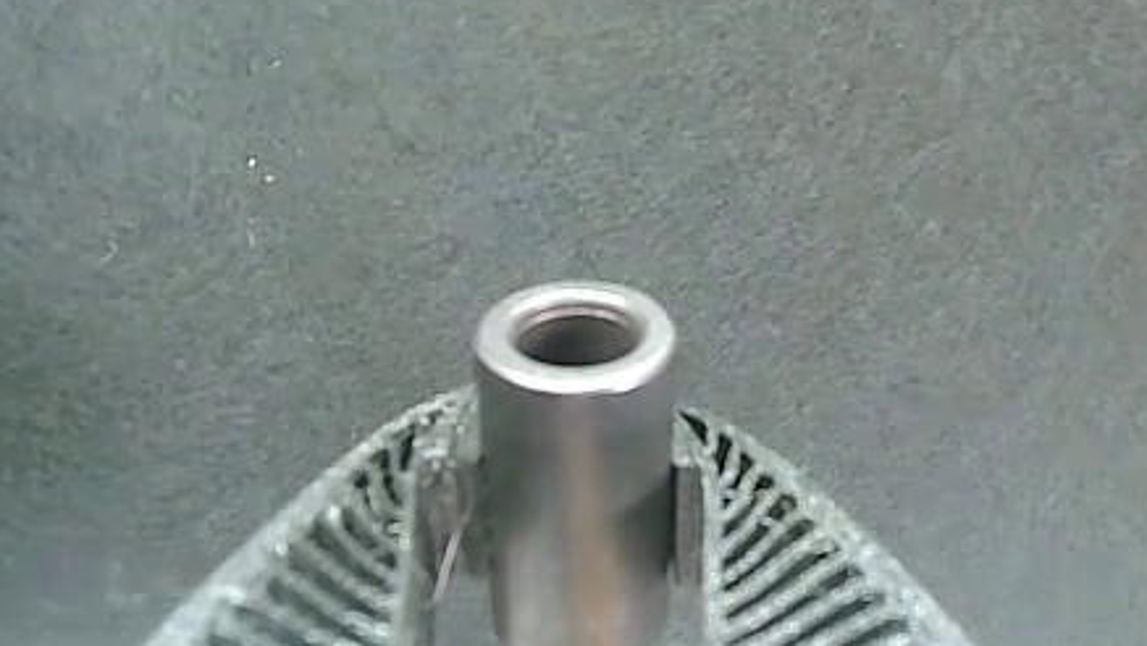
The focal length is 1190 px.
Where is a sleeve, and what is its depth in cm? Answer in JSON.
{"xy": [576, 403], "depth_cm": 10.9}
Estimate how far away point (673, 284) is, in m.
0.243
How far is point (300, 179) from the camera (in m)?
0.223
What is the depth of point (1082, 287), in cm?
28.0
